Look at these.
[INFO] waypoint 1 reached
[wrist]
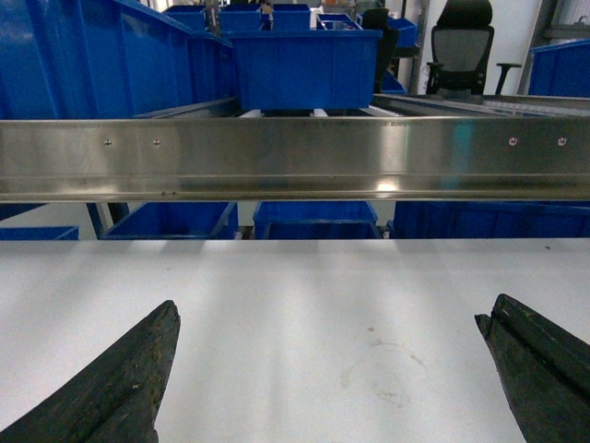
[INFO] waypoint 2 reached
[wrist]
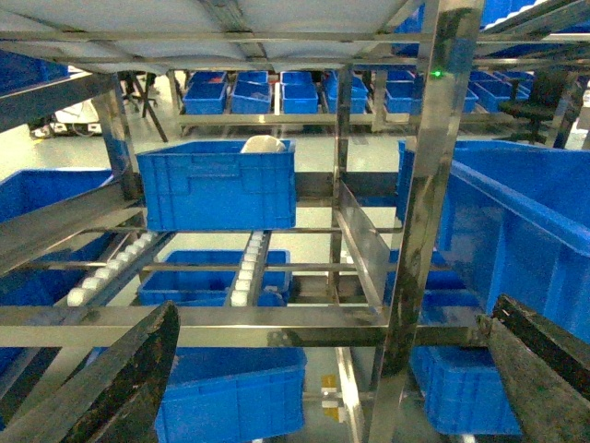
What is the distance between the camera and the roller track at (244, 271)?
It's about 61.8 centimetres away.

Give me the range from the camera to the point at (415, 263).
Roughly 42.5 centimetres.

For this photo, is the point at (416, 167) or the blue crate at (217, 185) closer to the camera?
The point at (416, 167) is closer.

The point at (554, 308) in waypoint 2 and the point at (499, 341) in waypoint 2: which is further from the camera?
The point at (554, 308) in waypoint 2 lies farther out.

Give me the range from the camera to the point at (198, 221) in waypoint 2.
Close to 78.0 centimetres.

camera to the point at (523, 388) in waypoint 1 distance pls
9.0 centimetres from the camera.

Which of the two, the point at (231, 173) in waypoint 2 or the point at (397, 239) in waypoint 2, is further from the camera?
That's the point at (231, 173) in waypoint 2.

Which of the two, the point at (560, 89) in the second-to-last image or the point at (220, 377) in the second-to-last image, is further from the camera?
It would be the point at (560, 89) in the second-to-last image.

